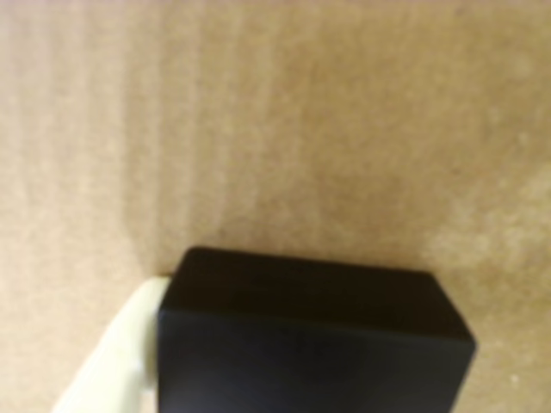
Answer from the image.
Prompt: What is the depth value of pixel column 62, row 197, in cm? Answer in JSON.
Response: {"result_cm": 9.8}

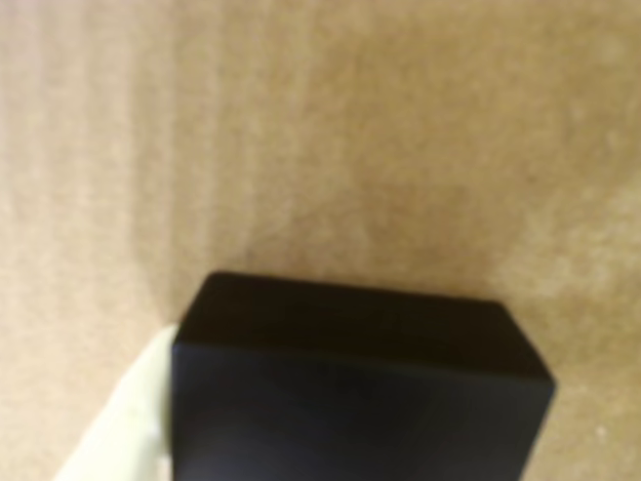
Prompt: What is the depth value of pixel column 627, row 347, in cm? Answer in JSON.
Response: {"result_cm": 10.7}

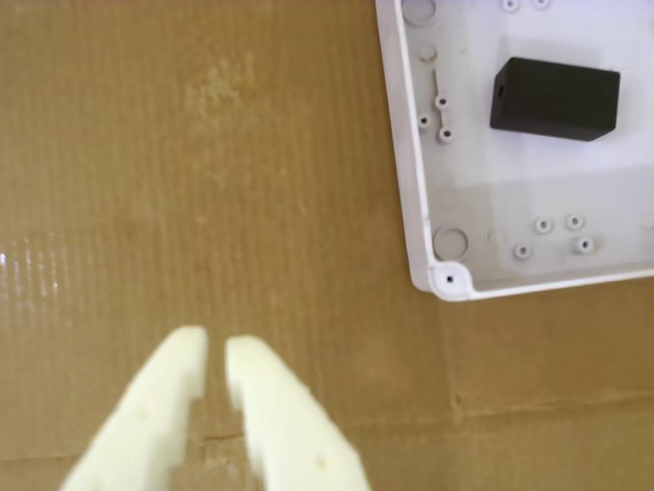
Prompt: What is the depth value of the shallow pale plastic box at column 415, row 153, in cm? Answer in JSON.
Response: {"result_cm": 25.6}

